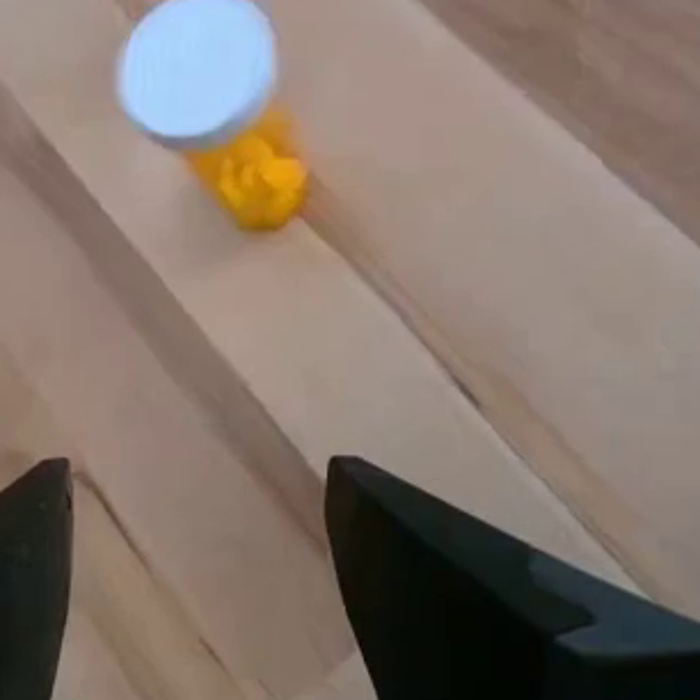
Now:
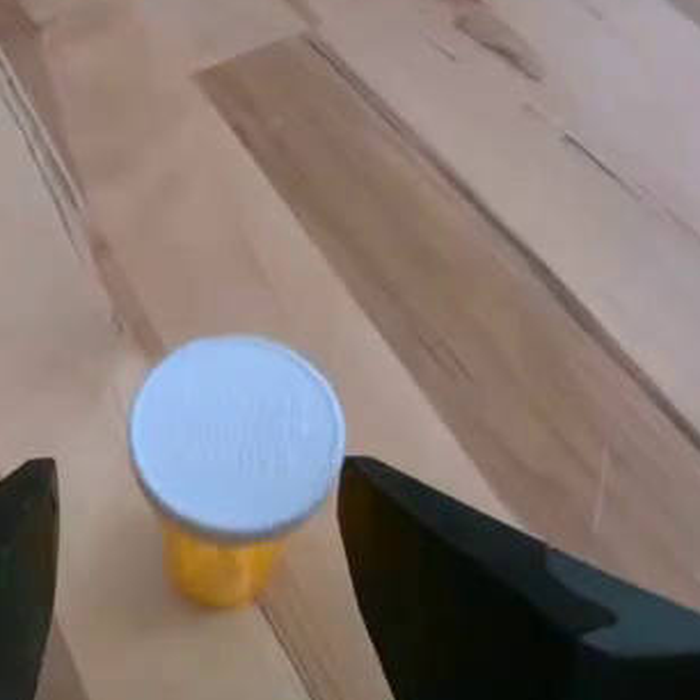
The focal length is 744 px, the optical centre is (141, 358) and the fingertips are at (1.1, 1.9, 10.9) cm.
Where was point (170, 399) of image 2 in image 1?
[152, 53]
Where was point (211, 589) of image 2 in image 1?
[260, 214]
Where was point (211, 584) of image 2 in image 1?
[258, 210]
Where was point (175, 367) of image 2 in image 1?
[148, 28]
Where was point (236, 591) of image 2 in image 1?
[278, 209]
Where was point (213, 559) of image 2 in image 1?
[250, 186]
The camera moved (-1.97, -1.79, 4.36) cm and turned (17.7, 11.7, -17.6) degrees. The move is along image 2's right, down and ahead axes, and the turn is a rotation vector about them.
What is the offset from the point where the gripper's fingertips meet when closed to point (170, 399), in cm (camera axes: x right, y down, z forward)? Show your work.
Match in image 1: (152, 53)
Lens distortion: small
Corrected for the turn = (152, 53) rotated by (-17.7, -11.7, 17.6) degrees = (57, 288)
Shift in x = 57 − 170 = -113 px
Pixels from centre = 57 − 141 = -84 px
Depth = (focal length × move right − pixels from centre × move ahead) / shift = (744 × (-1.97) − (-84) × 4.36) / (-113) = (-1465.68 − (-366.24)) / (-113) = -1099.44 / (-113) = 9.7 cm
Right of the camera = (x − centre x) × depth / focal length = (170 − 141) × 9.7 / 744 = 0.4 cm
Down from the camera = (y − centre y) × depth / focal length = (399 − 358) × 9.7 / 744 = 0.5 cm
Offset = (right, down, depth) − fingertips = (0.4, 0.5, 9.7) − (1.1, 1.9, 10.9) = (-0.7, -1.4, -1.2) cm
Would closing now pinch that exact spot? maybe
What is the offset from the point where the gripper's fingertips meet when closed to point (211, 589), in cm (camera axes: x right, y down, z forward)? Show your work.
Match in image 1: (260, 214)
Lens distortion: small
Corrected for the turn = (260, 214) rotated by (-17.7, -11.7, 17.6) degrees = (110, 462)
Shift in y = 462 − 589 = -127 px
Pixels from centre = 462 − 358 = 104 px
Depth = (focal length × move down − pixels from centre × move ahead) / shift = (744 × (-1.79) − 104 × 4.36) / (-127) = (-1331.76 − 453.44) / (-127) = -1785.2 / (-127) = 14.1 cm
Right of the camera = (x − centre x) × depth / focal length = (211 − 141) × 14.1 / 744 = 1.3 cm
Down from the camera = (y − centre y) × depth / focal length = (589 − 358) × 14.1 / 744 = 4.4 cm
Offset = (right, down, depth) − fingertips = (1.3, 4.4, 14.1) − (1.1, 1.9, 10.9) = (0.2, 2.5, 3.2) cm
Would closing now pinch that exact spot? no
